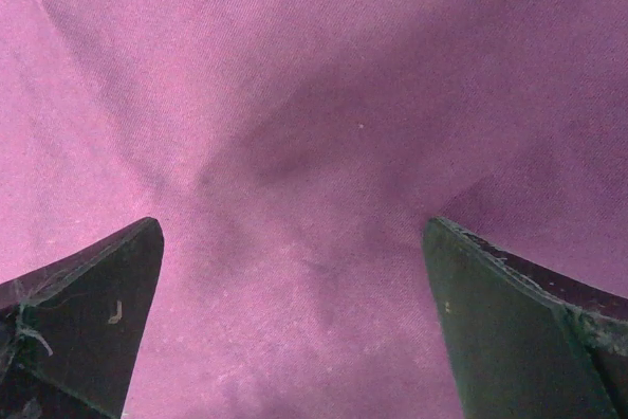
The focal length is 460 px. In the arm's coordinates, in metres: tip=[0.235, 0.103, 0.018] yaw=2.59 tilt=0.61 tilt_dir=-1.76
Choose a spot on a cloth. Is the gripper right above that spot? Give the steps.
Cloth: at (291, 80)
Spot straight below the gripper: (301, 210)
Gap right in the picture ≈ -0.004 m
Gap up in the picture ≈ 0.046 m
Picture right, in the arm's axes = (cos(yaw), sin(yaw)) = (cos(2.59), sin(2.59)) = (-0.852, 0.524)
Picture up, in the arm's axes = (-sin(yaw), cos(yaw)) = (-0.524, -0.852)
Move = gap right × picture right + gap up × picture up = -0.004 × (-0.852, 0.524) + 0.046 × (-0.524, -0.852) = (-0.021, -0.041) m
Goal = tip + move = (0.235, 0.103) + (-0.021, -0.041) = (0.214, 0.062) m
Length of the move = √((-0.021)² + (-0.041)²) = 0.046 m
Lined up (within 0.02 m)? 0.046 ≥ 0.02, so no
